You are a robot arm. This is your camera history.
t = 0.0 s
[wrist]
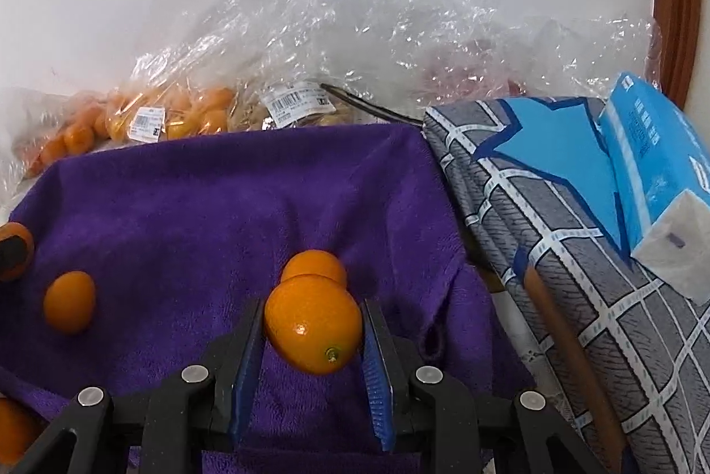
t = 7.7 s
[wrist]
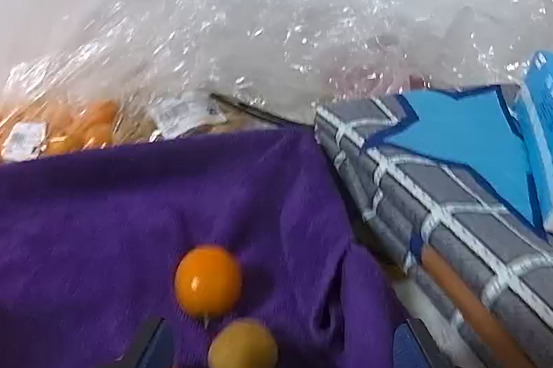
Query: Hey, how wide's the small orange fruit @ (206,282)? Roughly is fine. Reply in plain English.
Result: 0.03 meters wide.
